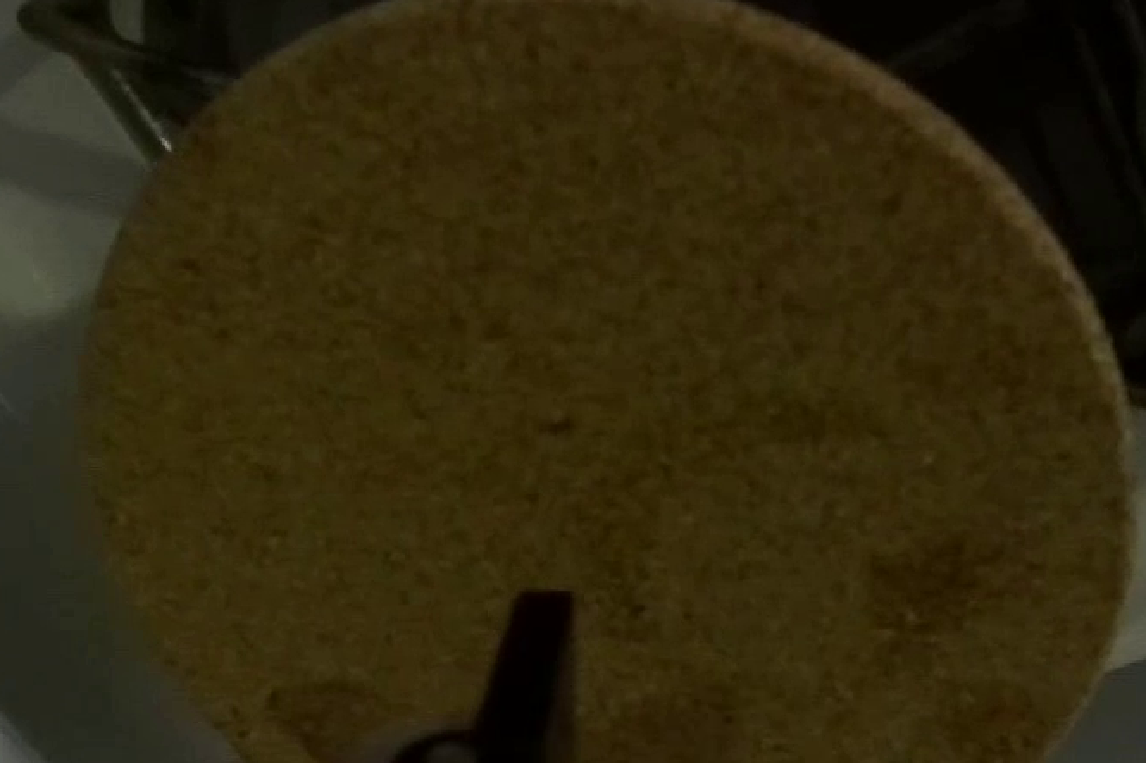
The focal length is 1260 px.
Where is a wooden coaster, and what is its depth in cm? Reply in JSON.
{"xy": [593, 314], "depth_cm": 20.0}
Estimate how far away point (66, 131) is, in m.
0.335
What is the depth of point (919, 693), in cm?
22.8
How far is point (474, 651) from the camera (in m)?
0.243
